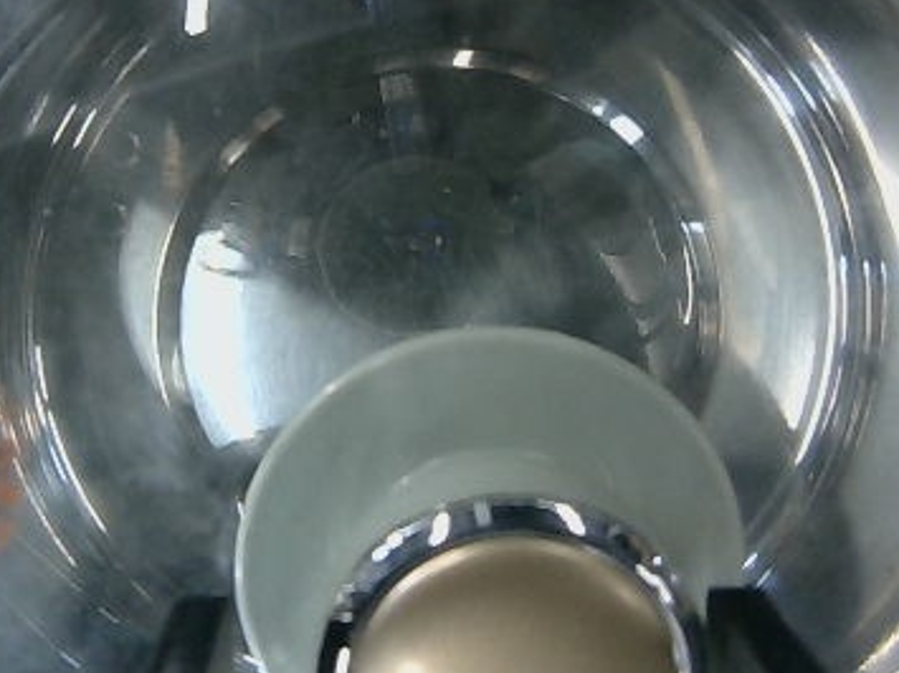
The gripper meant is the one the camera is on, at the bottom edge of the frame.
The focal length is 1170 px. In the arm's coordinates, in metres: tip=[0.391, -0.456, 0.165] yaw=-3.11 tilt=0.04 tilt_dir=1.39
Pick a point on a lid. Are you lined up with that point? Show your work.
Lid: at (819, 218)
Going straight down, the gripper lands at: (467, 644)
Gap right in the picture ≈ 0.078 m
Gap up in the picture ≈ 0.046 m
Picture right, in the arm's axes = (cos(yaw), sin(yaw)) = (cos(-3.11), sin(-3.11)) = (-1.000, -0.032)
Picture up, in the arm's axes = (-sin(yaw), cos(yaw)) = (0.032, -1.000)
Move = gap right · picture right + gap up · picture up = 0.078 · (-1.000, -0.032) + 0.046 · (0.032, -1.000) = (-0.077, -0.048) m
Goal = tip + move = (0.391, -0.456) + (-0.077, -0.048) = (0.314, -0.504) m
Length of the move = √((-0.077)² + (-0.048)²) = 0.091 m
Lined up (within 0.02 m)? 0.091 ≥ 0.02, so no
